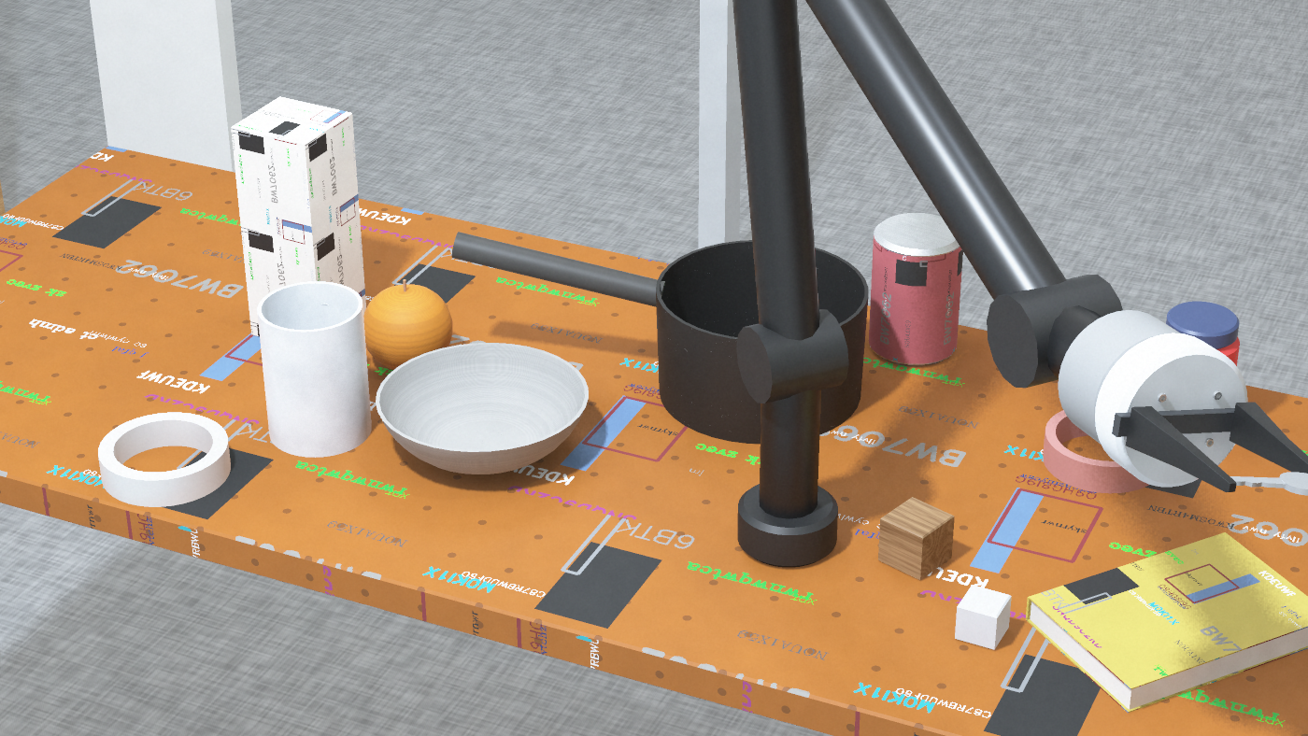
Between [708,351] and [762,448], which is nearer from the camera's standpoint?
[762,448]

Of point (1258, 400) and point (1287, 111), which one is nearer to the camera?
point (1258, 400)

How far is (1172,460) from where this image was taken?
49.46 inches

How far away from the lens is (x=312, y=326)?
76.59 inches

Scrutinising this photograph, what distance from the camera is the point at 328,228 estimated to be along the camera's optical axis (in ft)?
6.620

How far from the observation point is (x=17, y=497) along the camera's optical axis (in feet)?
6.239

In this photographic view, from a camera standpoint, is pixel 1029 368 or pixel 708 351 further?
pixel 708 351

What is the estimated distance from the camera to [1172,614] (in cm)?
169.8

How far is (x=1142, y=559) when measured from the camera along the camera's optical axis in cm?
175.5

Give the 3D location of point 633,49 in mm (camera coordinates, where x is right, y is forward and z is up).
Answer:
(-37, 4531, 589)

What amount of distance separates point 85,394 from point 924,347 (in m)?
0.690

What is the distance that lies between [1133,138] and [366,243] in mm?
2254

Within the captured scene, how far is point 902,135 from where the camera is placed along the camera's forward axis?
1493mm

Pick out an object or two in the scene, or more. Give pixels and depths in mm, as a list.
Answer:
- block [983,616]: 1686 mm
- book [1173,620]: 1691 mm

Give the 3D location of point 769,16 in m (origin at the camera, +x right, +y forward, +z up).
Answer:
(0.077, 1.631, 0.235)

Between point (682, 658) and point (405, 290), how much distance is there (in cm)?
46.8

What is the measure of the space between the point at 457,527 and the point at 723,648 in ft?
0.812

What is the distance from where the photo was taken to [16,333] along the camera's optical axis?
2.088 metres
